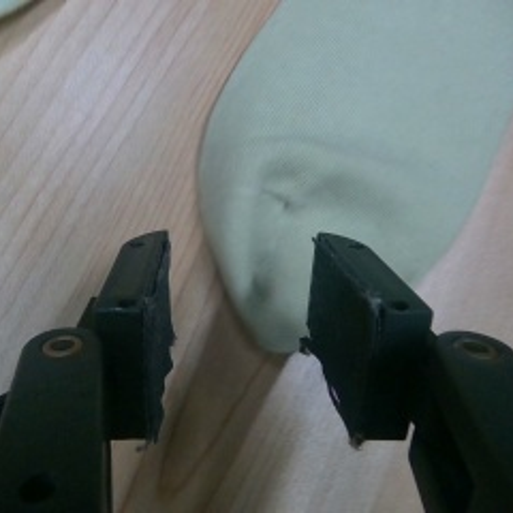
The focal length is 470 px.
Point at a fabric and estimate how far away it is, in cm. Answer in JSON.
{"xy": [366, 101], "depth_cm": 13.3}
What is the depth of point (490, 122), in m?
0.14
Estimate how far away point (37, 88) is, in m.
0.13
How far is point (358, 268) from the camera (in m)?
0.08
